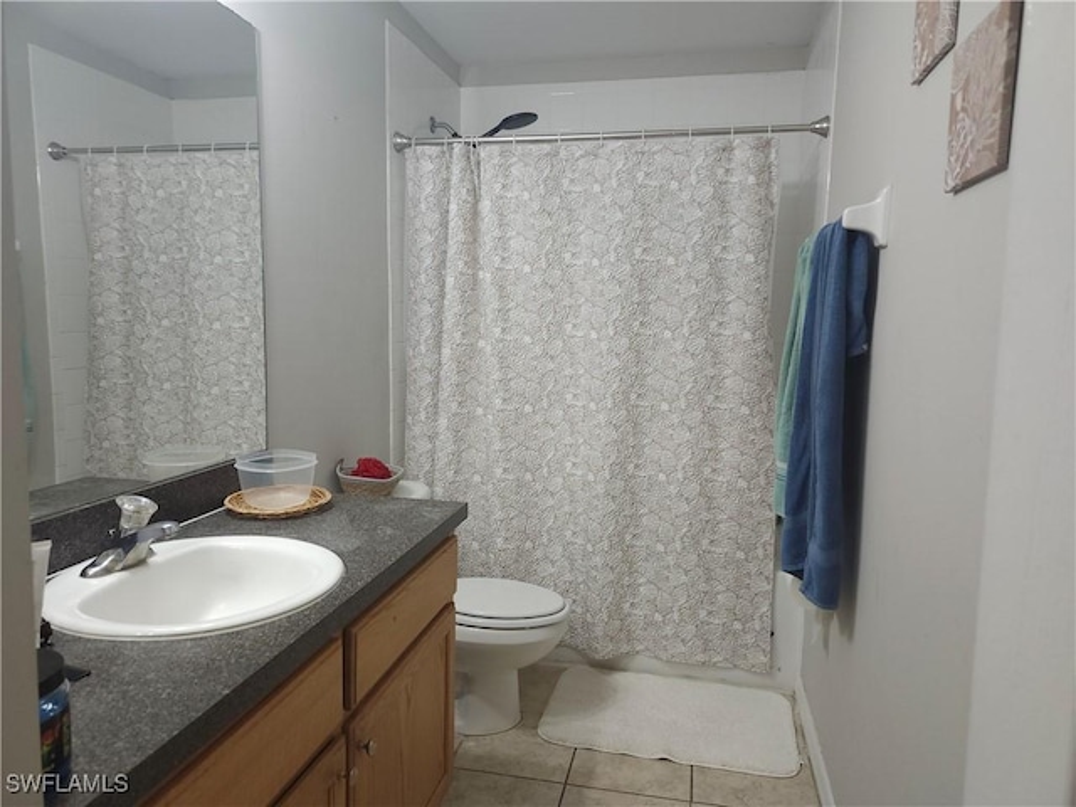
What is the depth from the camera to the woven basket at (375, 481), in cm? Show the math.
Edge pixels: (335, 471), (402, 477)
True size across the view: about 19.3 cm
Size in pixels = sqrt((402 - 335)^2 + (477 - 471)^2) = 67 px
Focal length: about 710 px
Depth = focal length * true size / size in pixels = 710 * 19.3 / 67 = 204.5 cm
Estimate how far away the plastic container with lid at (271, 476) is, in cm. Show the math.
Edge pixels: (234, 465), (317, 465)
True size across the view: about 19.2 cm
Size in pixels = 317 - 234 = 83 px
Depth = focal length * true size / size in pixels = 710 * 19.2 / 83 = 164.2 cm
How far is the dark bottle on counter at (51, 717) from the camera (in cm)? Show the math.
Edge pixels: (49, 647), (54, 806)
True size across the view: about 14.0 cm
Size in pixels = sqrt((54 - 49)^2 + (806 - 647)^2) = 159 px
Depth = focal length * true size / size in pixels = 710 * 14.0 / 159 = 62.5 cm
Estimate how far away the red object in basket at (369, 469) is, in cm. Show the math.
Edge pixels: (351, 470), (392, 474)
True size across the view: about 12.2 cm
Size in pixels = sqrt((392 - 351)^2 + (474 - 470)^2) = 41 px
Depth = focal length * true size / size in pixels = 710 * 12.2 / 41 = 211.3 cm
